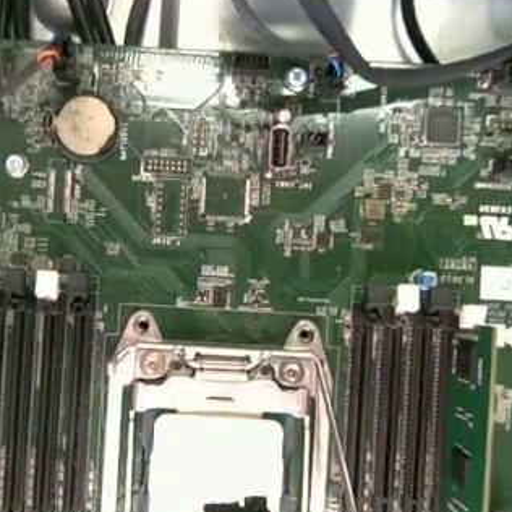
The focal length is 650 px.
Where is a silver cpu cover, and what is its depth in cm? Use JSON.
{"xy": [208, 422], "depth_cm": 21.0}
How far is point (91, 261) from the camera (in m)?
0.22
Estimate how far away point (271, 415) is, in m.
0.21
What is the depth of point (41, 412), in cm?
21.5
